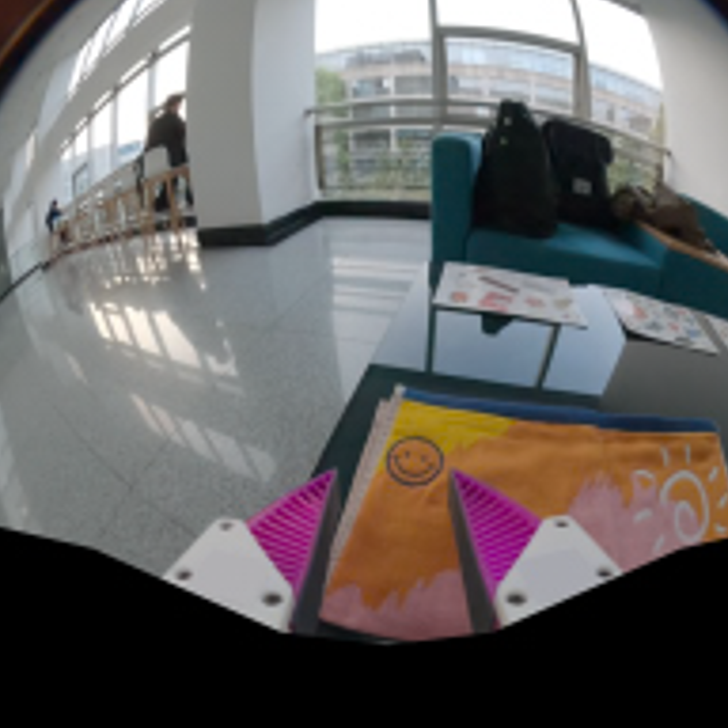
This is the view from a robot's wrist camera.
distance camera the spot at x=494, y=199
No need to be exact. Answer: Around 74 centimetres
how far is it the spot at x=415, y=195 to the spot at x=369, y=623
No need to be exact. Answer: Around 291 centimetres
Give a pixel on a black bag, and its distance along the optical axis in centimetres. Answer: x=544, y=164, 63 centimetres
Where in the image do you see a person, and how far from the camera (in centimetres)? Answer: x=168, y=157, 208 centimetres
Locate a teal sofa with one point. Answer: x=464, y=218
